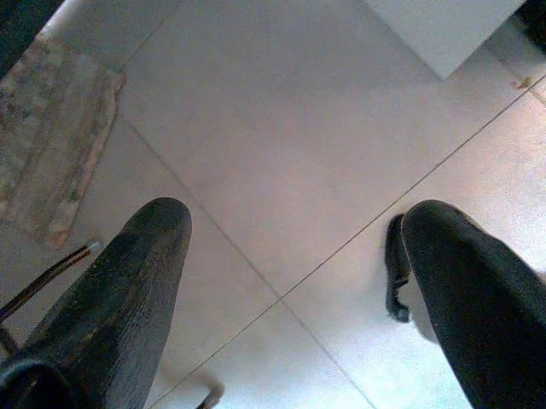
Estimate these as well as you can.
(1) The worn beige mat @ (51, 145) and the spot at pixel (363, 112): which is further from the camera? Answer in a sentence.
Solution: From the camera's viewpoint, the farther of the worn beige mat @ (51, 145) and the spot at pixel (363, 112) is the worn beige mat @ (51, 145).
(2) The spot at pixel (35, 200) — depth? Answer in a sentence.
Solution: In this image, the depth of the spot at pixel (35, 200) is roughly 71.2 centimetres.
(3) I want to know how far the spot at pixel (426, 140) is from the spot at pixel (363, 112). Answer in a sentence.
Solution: Going straight from the spot at pixel (426, 140) to the spot at pixel (363, 112) covers 11.8 centimetres.
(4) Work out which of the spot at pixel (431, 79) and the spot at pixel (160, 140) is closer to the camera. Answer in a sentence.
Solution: Depth-wise, of the spot at pixel (431, 79) and the spot at pixel (160, 140), the nearer is the spot at pixel (431, 79).
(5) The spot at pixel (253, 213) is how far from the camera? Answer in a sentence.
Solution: The photo places the spot at pixel (253, 213) at a depth of 64.5 centimetres.
